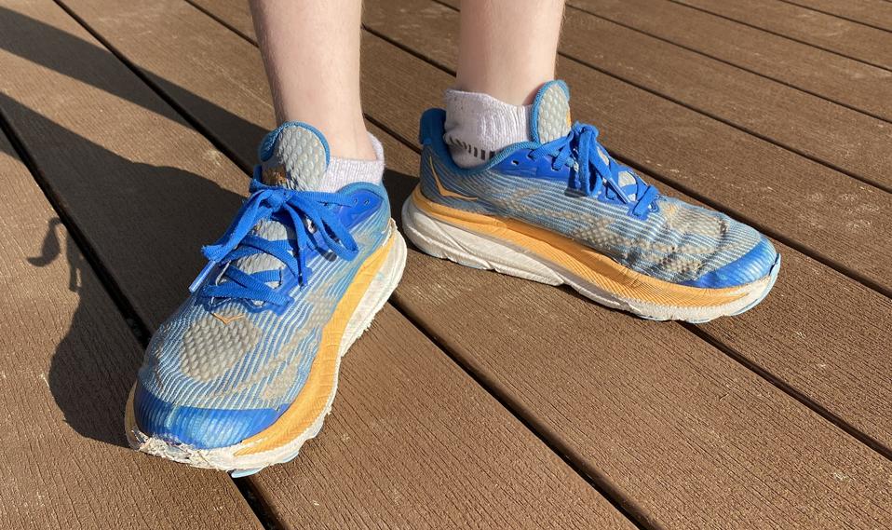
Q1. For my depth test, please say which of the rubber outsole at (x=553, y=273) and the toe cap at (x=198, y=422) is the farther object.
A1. rubber outsole

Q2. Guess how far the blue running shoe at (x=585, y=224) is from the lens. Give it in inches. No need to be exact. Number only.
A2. 31

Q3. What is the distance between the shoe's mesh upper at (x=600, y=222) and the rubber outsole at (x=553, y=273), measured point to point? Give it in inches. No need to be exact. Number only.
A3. 2

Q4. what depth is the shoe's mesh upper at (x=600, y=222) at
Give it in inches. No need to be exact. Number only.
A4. 31

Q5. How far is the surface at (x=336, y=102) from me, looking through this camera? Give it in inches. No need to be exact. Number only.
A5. 30

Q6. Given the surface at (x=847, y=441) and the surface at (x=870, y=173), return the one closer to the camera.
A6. surface at (x=847, y=441)

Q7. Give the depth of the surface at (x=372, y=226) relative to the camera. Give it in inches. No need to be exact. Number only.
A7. 31

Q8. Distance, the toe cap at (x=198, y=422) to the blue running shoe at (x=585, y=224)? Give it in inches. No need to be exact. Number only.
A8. 12

